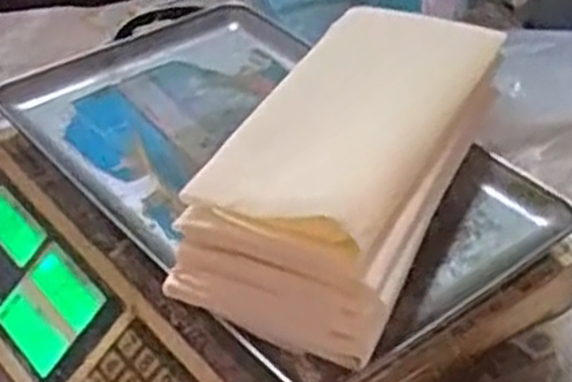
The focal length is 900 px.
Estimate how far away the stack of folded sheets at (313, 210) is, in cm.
53.4
